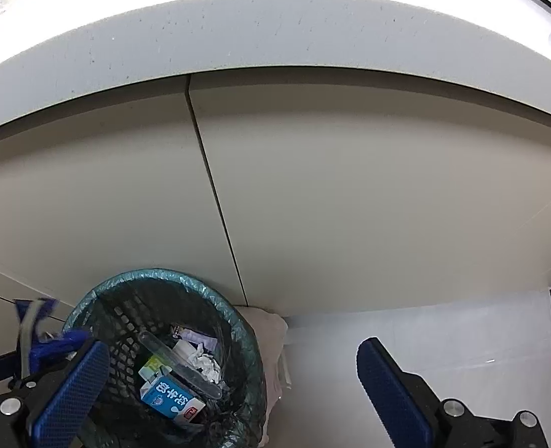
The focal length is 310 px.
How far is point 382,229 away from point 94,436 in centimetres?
43.2

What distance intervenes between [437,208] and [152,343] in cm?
49.9

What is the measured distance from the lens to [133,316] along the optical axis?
0.44 m

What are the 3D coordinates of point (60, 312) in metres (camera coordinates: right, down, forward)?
(-0.485, 0.192, 0.555)

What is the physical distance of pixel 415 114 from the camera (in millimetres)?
170

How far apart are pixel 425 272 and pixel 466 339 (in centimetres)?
59.0

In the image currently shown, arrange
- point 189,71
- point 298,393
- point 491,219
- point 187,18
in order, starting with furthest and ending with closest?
point 298,393
point 491,219
point 189,71
point 187,18

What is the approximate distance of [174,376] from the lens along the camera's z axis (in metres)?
0.49

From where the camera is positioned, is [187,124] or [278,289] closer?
[187,124]

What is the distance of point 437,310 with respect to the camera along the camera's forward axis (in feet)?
2.79

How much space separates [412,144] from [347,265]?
23.6cm

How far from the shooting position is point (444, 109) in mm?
164

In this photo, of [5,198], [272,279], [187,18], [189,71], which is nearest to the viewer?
[187,18]

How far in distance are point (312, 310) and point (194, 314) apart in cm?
28.6

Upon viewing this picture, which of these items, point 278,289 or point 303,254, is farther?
point 278,289

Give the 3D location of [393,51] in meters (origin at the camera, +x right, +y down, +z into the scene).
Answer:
(0.054, -0.077, 0.115)

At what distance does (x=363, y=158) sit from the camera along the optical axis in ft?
0.69

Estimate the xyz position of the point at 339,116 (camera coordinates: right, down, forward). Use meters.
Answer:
(0.040, -0.065, 0.176)

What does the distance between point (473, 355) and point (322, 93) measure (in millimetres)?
1005

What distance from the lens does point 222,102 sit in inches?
6.36

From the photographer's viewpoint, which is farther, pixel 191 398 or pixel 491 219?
pixel 191 398

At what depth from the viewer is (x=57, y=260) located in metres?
0.35

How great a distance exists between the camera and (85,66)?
0.10 m
